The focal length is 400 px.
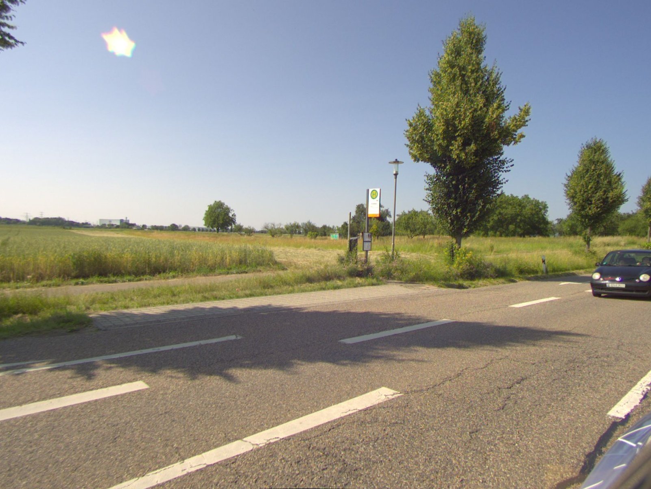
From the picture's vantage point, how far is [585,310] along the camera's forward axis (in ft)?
31.4

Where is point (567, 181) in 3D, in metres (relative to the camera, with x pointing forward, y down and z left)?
(33.63, -4.90, -19.56)

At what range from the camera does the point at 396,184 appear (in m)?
17.3

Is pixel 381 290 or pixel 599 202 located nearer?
pixel 381 290

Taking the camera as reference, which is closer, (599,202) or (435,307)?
(435,307)

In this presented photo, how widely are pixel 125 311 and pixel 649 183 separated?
55299 mm

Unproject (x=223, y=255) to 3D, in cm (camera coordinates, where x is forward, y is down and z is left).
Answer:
(1796, 47, 461)

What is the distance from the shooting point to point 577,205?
3312 centimetres

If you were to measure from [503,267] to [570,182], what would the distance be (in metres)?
18.7

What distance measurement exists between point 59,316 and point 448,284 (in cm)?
1227

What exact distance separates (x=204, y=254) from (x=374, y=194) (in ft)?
24.8

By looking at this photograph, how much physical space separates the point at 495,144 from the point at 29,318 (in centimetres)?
1729

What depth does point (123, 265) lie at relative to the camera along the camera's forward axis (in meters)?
14.3

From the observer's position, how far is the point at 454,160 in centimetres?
1847

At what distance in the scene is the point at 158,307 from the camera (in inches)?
350

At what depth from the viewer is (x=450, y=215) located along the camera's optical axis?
19.6m

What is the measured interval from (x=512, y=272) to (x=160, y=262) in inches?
663

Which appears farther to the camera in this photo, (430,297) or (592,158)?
(592,158)

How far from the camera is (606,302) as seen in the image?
11148 millimetres

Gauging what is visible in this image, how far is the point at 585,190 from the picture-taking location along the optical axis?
107ft

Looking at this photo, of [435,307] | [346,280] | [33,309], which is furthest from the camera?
[346,280]

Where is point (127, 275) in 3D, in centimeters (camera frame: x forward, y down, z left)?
(1390, 104, 695)

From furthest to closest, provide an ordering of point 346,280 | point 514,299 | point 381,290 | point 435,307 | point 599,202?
point 599,202, point 346,280, point 381,290, point 514,299, point 435,307
